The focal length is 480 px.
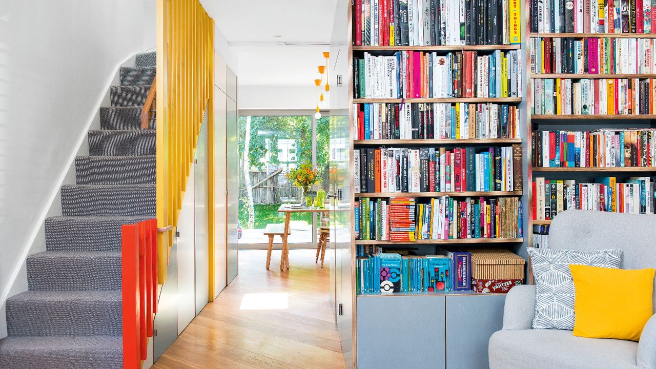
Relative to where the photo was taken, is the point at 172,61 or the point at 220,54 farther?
the point at 220,54

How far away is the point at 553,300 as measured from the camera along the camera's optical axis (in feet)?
7.25

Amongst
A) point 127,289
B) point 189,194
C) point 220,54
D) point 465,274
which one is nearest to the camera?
point 127,289

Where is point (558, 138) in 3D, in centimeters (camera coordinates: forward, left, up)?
(271, -131, 26)

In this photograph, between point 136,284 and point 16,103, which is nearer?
point 136,284

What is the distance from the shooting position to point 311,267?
20.4 ft

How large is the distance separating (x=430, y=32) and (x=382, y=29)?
278 mm

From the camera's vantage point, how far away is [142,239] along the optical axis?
91.0 inches

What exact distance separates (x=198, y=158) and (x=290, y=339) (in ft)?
5.37

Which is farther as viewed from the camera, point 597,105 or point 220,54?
point 220,54

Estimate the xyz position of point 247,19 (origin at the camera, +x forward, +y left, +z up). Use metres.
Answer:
(4.54, 0.76, 1.57)

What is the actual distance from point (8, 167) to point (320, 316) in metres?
2.52

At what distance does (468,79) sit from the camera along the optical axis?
2689 mm

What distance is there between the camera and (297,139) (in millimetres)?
7836

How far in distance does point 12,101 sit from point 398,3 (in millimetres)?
2196

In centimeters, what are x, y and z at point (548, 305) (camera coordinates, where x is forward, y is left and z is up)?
(221, -101, -56)

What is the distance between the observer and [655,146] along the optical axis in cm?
273

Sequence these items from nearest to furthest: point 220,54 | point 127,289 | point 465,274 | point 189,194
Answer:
point 127,289, point 465,274, point 189,194, point 220,54

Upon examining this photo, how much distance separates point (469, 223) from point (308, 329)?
5.39 feet

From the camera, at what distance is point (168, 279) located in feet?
10.6

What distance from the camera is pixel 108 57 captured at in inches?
162

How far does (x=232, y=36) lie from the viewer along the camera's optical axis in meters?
5.09

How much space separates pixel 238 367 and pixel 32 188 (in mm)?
1642
